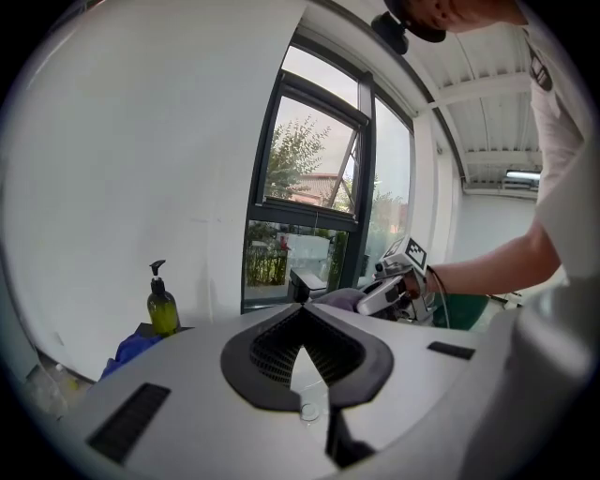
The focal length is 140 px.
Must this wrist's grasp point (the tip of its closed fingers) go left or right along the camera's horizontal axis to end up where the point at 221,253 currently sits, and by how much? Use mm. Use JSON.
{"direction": "left", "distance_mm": 233}

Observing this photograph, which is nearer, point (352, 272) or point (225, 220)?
point (225, 220)

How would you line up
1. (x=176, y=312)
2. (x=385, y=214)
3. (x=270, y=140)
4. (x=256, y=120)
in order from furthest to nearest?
(x=385, y=214) → (x=270, y=140) → (x=256, y=120) → (x=176, y=312)

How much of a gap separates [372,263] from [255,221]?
1.160m

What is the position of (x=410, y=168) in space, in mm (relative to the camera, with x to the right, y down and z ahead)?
(1372, -858, 1416)

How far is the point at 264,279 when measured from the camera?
2.869ft

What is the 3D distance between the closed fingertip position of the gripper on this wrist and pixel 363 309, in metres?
0.137

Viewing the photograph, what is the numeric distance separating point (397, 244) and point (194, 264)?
0.515m

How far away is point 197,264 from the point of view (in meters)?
0.345

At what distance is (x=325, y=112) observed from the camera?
0.779 metres

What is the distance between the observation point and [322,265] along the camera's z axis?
1028mm

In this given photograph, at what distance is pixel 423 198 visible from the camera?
1158 mm

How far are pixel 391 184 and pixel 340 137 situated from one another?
75.4cm

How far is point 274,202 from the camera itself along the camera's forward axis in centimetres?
68.1

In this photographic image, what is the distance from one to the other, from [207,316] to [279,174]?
2.375ft

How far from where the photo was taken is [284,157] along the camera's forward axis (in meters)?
0.735

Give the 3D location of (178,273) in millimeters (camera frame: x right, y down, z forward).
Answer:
(-345, 104, 322)

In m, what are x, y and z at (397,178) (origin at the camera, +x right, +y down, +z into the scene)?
(1.033, -0.623, 1.289)

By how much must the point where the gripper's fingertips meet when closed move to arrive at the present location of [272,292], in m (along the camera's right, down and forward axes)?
(-0.199, 0.321, 0.799)

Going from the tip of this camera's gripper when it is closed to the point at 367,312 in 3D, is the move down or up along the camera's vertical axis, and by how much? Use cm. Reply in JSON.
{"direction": "down", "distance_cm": 6.5}

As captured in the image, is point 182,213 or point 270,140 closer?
point 182,213

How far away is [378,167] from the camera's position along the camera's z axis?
1121 millimetres

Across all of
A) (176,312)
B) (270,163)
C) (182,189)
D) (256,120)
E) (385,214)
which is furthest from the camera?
(385,214)

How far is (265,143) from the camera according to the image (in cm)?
60.6

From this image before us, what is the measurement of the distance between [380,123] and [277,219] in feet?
4.745

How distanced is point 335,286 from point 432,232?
116.1cm

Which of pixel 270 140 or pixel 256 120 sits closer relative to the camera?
pixel 256 120
